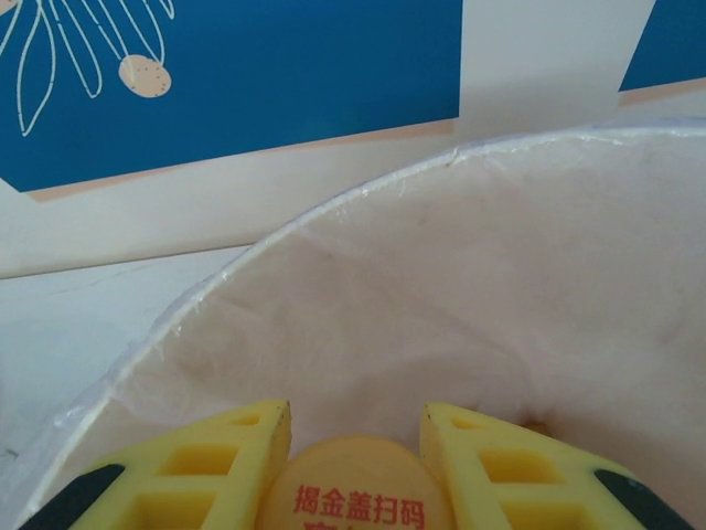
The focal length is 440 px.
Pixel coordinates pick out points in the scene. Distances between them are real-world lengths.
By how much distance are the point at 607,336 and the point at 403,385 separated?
0.305 feet

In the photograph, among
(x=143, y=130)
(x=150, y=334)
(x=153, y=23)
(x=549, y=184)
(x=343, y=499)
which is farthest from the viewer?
(x=143, y=130)

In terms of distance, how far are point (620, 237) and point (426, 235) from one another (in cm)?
6.4

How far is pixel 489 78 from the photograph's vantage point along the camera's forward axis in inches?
12.79

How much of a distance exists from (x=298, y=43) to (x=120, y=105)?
0.494 ft

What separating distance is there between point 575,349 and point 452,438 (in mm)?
154

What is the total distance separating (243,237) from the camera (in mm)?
492

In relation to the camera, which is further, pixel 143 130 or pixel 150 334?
pixel 143 130

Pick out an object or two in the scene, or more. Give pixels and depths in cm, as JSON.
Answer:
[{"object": "yellow-capped bottle", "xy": [355, 497], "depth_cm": 6.2}]

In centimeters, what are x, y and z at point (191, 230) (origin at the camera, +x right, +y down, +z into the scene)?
(-17.5, -3.8, 47.6)

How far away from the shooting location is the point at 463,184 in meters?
0.120

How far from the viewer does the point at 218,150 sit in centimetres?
37.9

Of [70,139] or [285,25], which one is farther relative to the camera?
[70,139]

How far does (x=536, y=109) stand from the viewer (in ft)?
1.155

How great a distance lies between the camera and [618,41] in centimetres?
30.2

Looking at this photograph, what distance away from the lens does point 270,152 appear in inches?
15.10

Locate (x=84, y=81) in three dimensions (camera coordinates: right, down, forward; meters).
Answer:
(-0.196, -0.135, 0.315)

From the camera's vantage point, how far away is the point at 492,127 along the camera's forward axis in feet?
1.204
